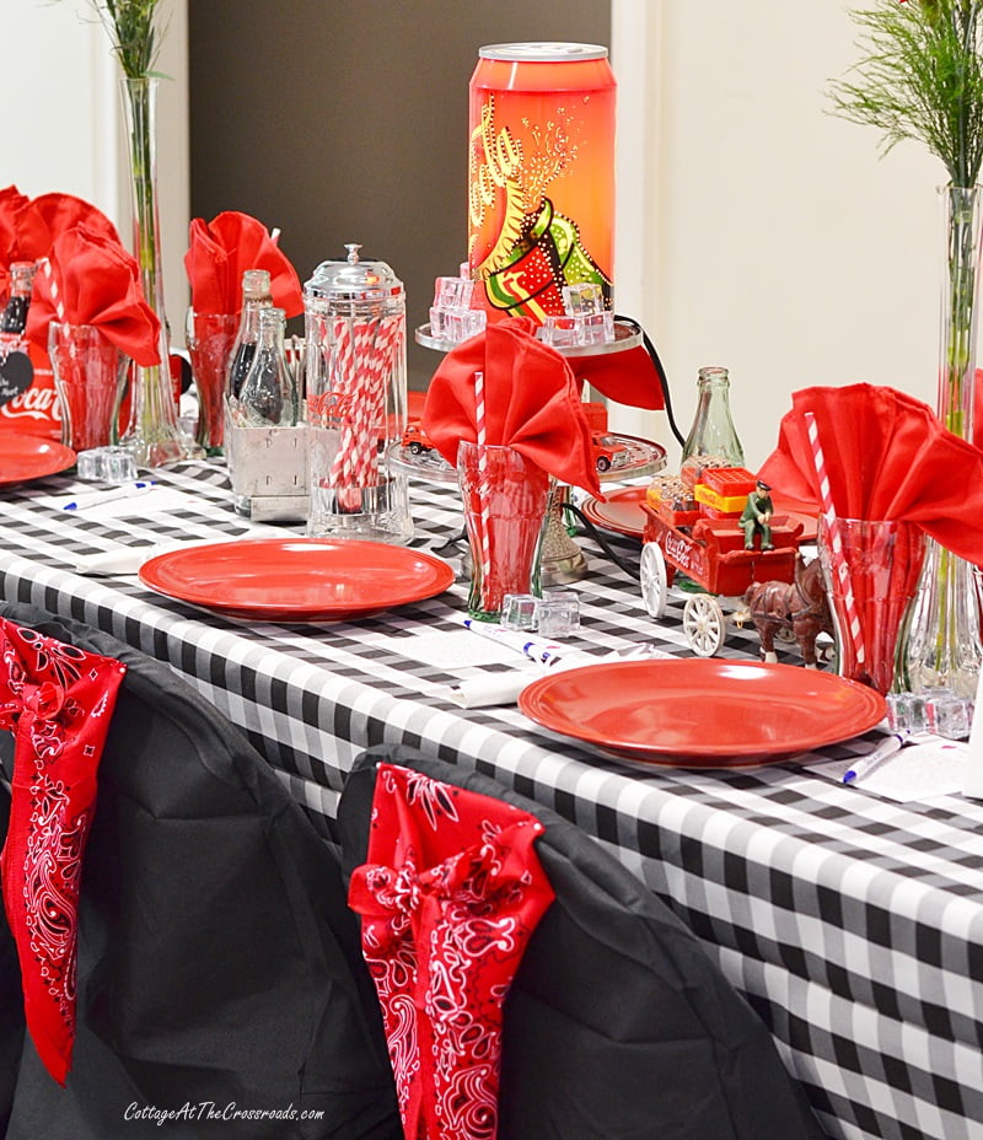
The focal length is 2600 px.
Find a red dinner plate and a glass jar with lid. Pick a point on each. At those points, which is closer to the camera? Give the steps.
Red dinner plate: at (703, 709), depth: about 193.3 cm
Glass jar with lid: at (355, 399), depth: about 237.7 cm
Compare the depths: 193.3 < 237.7
Closer to the camera: red dinner plate
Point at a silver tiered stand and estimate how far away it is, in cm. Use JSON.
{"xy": [557, 533], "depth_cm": 231.8}
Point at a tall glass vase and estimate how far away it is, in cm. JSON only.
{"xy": [150, 381], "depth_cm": 271.4}
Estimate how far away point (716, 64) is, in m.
3.661
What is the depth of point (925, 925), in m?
1.684
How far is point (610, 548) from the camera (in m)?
2.372
